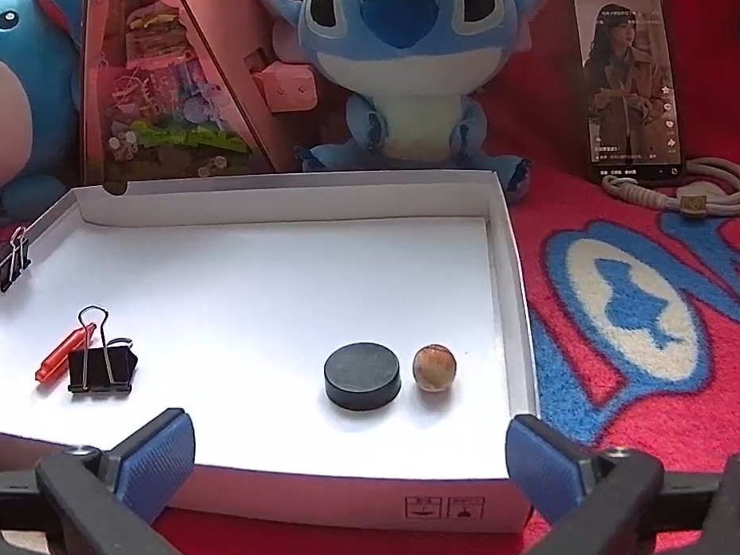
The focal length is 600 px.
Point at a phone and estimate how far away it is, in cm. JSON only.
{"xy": [631, 103], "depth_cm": 40.1}
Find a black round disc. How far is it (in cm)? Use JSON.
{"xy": [364, 377], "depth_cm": 25.0}
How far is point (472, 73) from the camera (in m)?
0.367
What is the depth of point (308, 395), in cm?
25.9
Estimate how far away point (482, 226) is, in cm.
36.0
